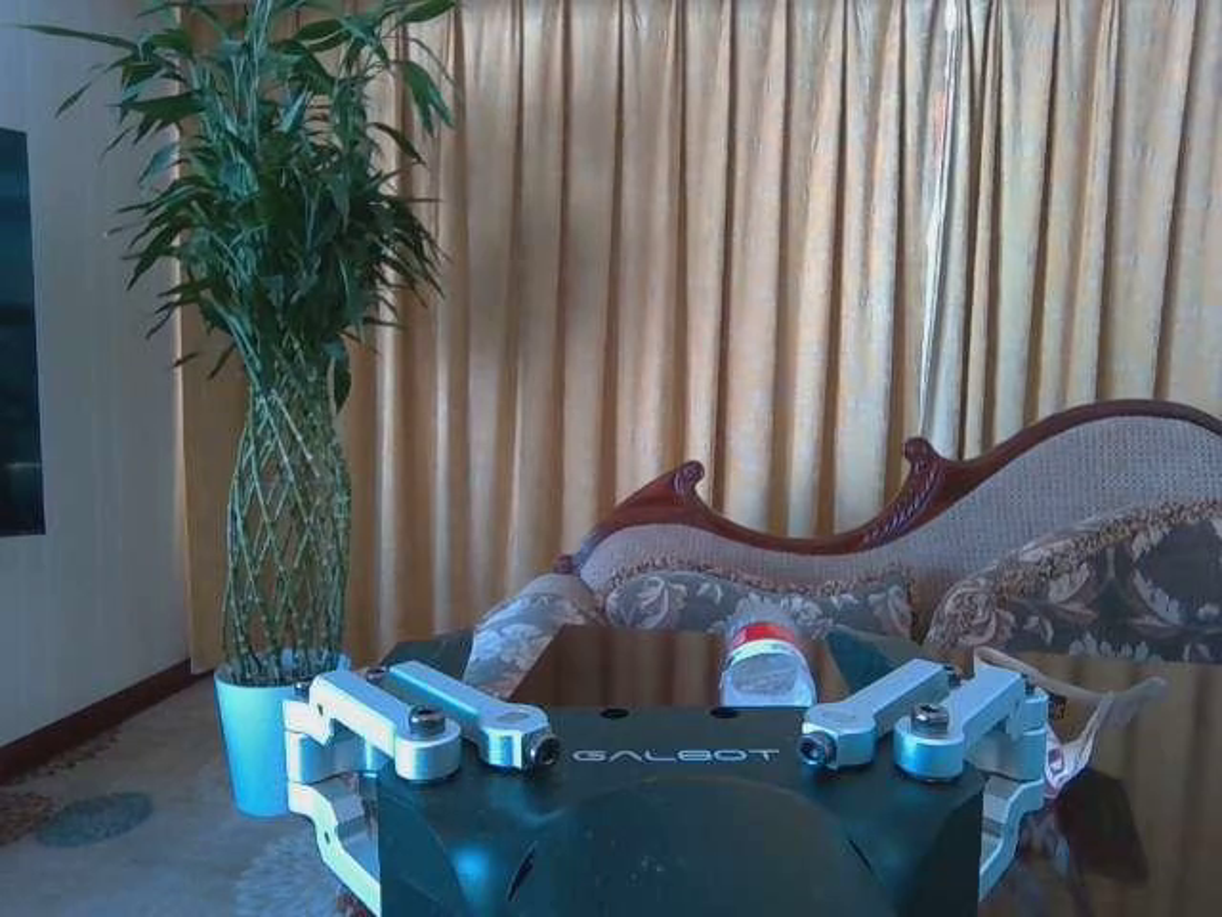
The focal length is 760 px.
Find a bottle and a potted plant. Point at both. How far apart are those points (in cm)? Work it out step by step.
Bottle: pixel (766, 673), depth ≈ 53.3 cm
Potted plant: pixel (277, 211), depth ≈ 174.1 cm
Difference across the image ≈ 115.9 cm
Depth difference = 174.1 - 53.3 = 120.8 cm
Total distance = √(difference across the image² + depth difference²) = √(115.9² + 120.8²) = 167.4 cm
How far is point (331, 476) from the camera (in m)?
1.96
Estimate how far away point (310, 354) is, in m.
1.88
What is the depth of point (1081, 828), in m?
0.42
